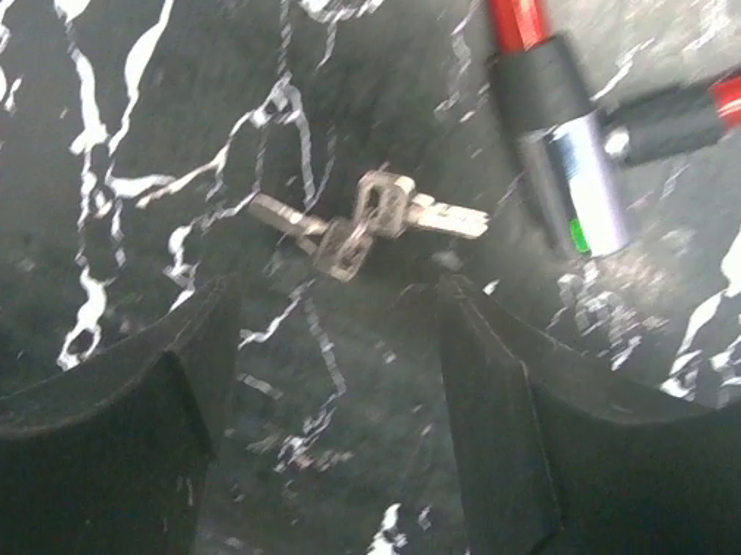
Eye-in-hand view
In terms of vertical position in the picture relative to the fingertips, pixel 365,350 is further down.
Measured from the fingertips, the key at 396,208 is 0.057 metres away.
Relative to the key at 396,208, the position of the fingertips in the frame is lower.
